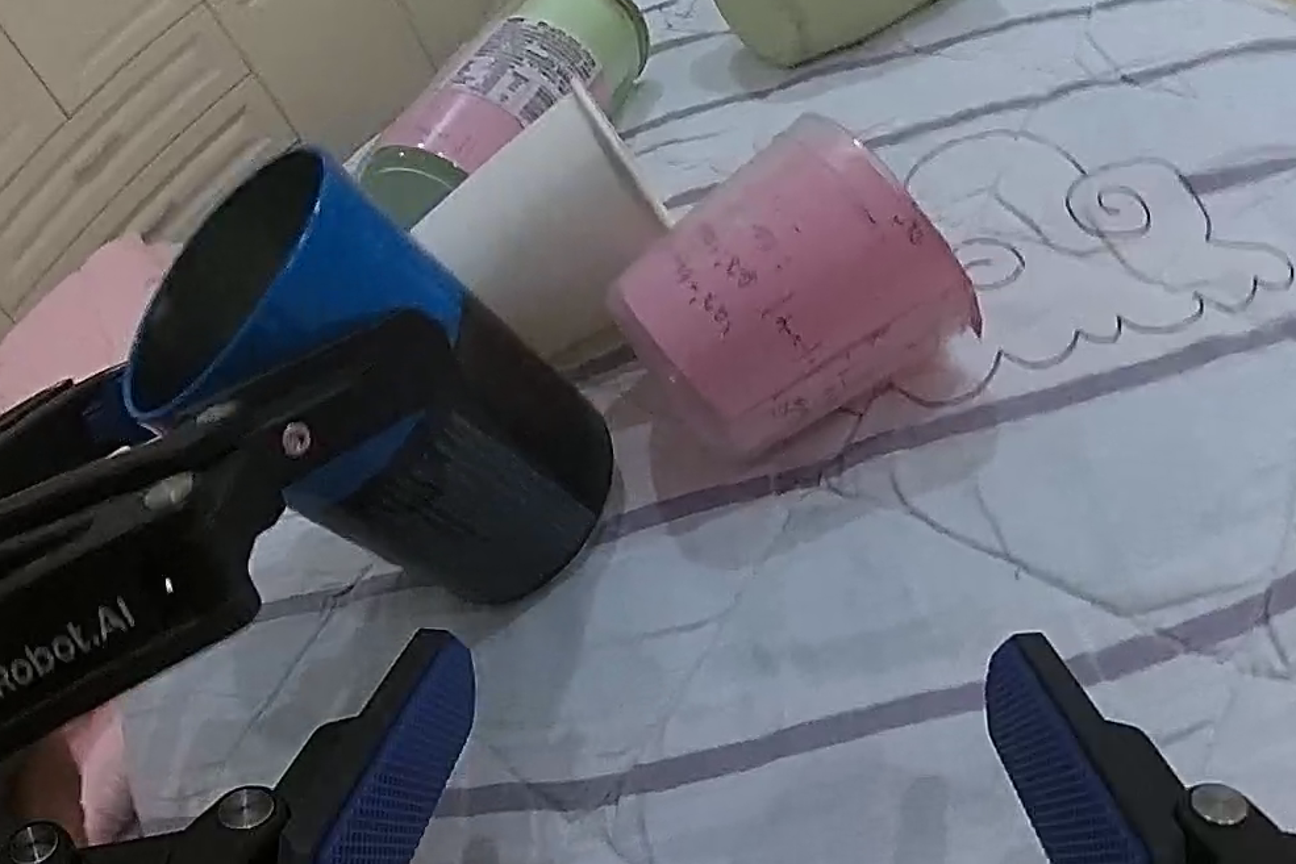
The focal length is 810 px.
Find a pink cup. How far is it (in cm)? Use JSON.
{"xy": [809, 278], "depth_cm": 16.8}
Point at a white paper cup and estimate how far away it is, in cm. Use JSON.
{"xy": [554, 212], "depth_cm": 20.4}
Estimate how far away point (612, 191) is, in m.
0.20
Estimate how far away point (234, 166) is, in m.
1.53
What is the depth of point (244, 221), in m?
0.15
